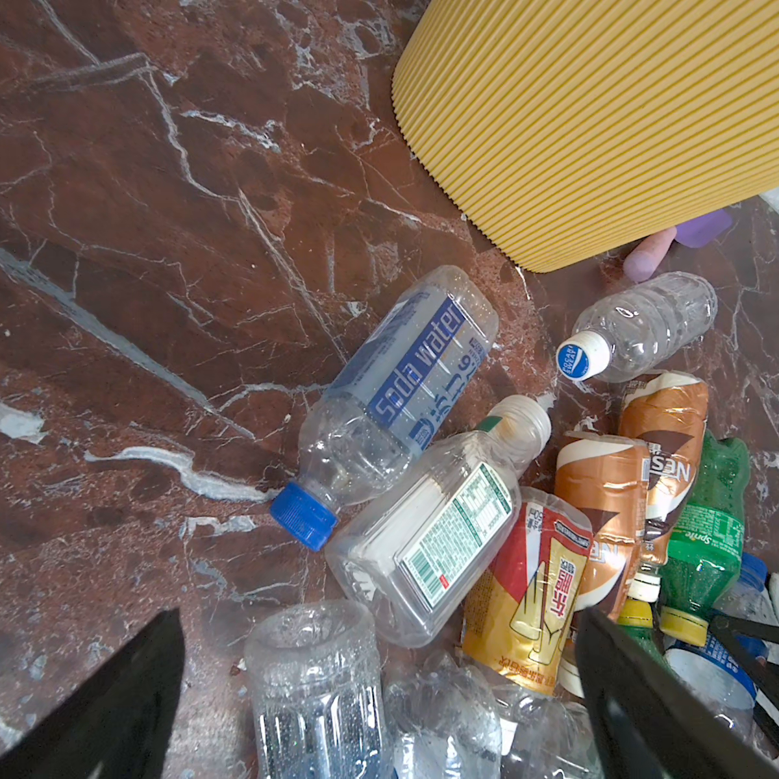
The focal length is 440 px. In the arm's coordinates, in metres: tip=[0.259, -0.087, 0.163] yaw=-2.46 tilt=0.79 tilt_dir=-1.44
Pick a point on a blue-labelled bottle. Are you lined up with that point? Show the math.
Blue-labelled bottle: pixel (374, 420)
Spot straight below the gripper: (234, 545)
Gap right in the image ≈ 0.054 m
Gap up in the image ≈ 0.058 m
Image right, in the arm's axes = (cos(yaw), sin(yaw)) = (cos(-2.46), sin(-2.46)) = (-0.777, -0.630)
Image up, in the arm's axes = (-sin(yaw), cos(yaw)) = (0.630, -0.777)
Move = gap right × image right + gap up × image up = 0.054 × (-0.777, -0.630) + 0.058 × (0.630, -0.777) = (-0.005, -0.079) m
Target = tip + move = (0.259, -0.087) + (-0.005, -0.079) = (0.254, -0.166) m
Distance to move = √((-0.005)² + (-0.079)²) = 0.079 m
Lined up (within 0.02 m)? 0.079 ≥ 0.02, so no
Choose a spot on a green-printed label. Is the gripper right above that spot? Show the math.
Green-printed label: pixel (707, 526)
Spot straight below the gripper: (234, 545)
Gap right in the image ≈ 0.347 m
Gap up in the image ≈ -0.005 m, after correcting for the viewing angle (in raw pixels, the point is above the landing spot)
Image right, in the arm's axes = (cos(yaw), sin(yaw)) = (cos(-2.46), sin(-2.46)) = (-0.777, -0.630)
Image up, in the arm's axes = (-sin(yaw), cos(yaw)) = (0.630, -0.777)
Move = gap right × image right + gap up × image up = 0.347 × (-0.777, -0.630) + (-0.005) × (0.630, -0.777) = (-0.273, -0.215) m
Target = tip + move = (0.259, -0.087) + (-0.273, -0.215) = (-0.014, -0.302) m
Distance to move = √((-0.273)² + (-0.215)²) = 0.347 m
Lined up (within 0.02 m)? 0.347 ≥ 0.02, so no
